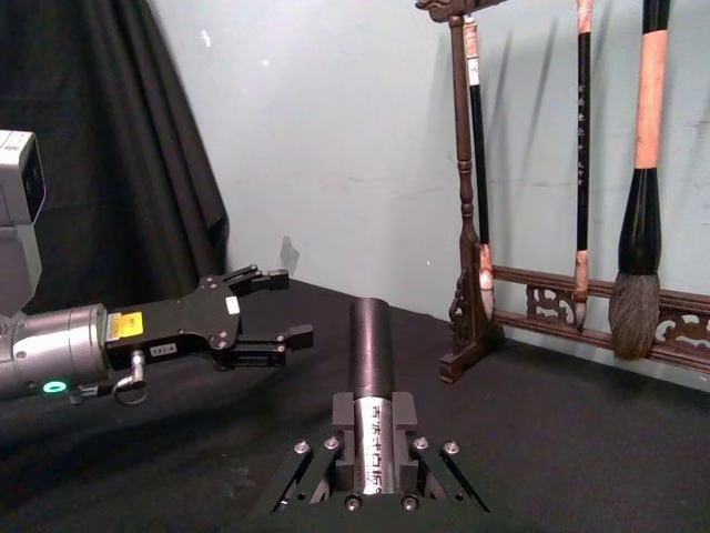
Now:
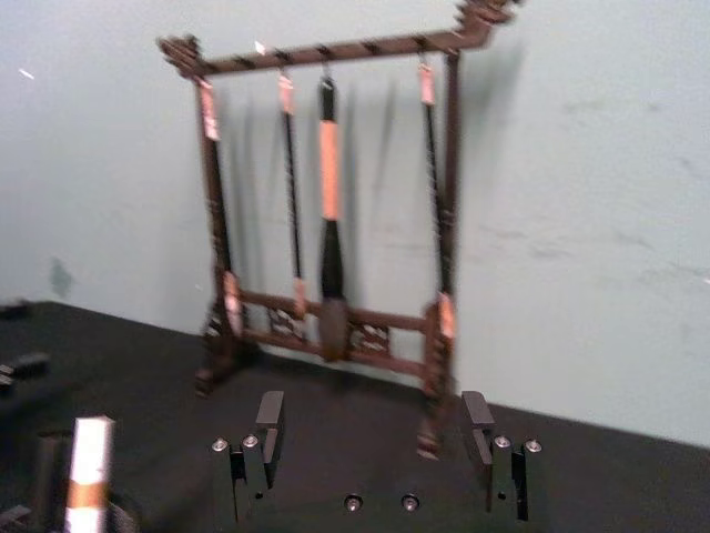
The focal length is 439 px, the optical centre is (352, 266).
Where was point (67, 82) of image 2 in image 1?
[301, 62]
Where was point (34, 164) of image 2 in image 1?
[270, 148]
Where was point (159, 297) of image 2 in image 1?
[384, 272]
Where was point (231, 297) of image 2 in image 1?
[486, 273]
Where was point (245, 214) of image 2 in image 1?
[493, 178]
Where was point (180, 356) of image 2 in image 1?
[413, 336]
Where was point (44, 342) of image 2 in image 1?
[283, 313]
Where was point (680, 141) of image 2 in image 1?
out of view
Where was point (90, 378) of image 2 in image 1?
[329, 351]
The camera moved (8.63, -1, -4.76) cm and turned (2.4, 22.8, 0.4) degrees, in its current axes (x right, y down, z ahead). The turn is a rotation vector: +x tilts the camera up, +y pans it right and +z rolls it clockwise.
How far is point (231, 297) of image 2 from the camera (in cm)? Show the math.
In image 1: (486, 273)
Lens distortion: small
Corrected for the turn = (486, 273) rotated by (-2.4, -22.8, -0.4) degrees = (307, 291)
Disparity in x = 307 - 231 = 76 px
Pixels from centre = 307 - 352 = -45 px
Depth = (focal length * move right - pixels from centre * move ahead) / disparity = (439 * 8.63 - (-45) * (-4.76)) / 76 = (3788.57 - 214.2) / 76 = 3574.37 / 76 = 47.0 cm
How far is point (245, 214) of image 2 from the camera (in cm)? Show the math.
In image 1: (493, 178)
Lens distortion: small
Corrected for the turn = (493, 178) rotated by (-2.4, -22.8, -0.4) degrees = (313, 200)
Disparity in x = 313 - 245 = 68 px
Pixels from centre = 313 - 352 = -39 px
Depth = (focal length * move right - pixels from centre * move ahead) / disparity = (439 * 8.63 - (-39) * (-4.76)) / 68 = (3788.57 - 185.64) / 68 = 3602.93 / 68 = 53.0 cm
